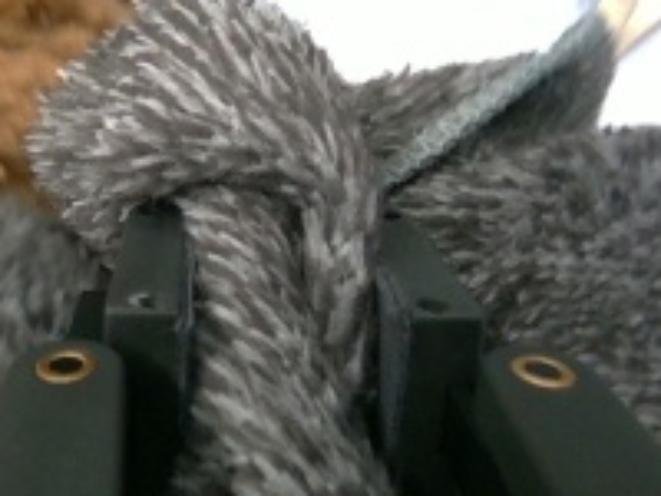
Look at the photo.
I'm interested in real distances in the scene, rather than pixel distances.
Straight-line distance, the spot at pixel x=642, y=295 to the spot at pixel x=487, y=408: 50 millimetres.
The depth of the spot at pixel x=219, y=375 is 77 millimetres.
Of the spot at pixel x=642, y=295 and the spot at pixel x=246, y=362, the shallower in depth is the spot at pixel x=246, y=362.
